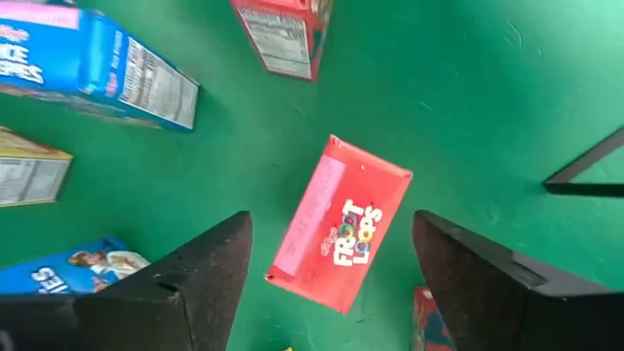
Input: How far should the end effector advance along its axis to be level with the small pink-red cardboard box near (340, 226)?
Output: 1.2 inches
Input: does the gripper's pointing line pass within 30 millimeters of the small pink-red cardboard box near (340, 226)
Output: Yep
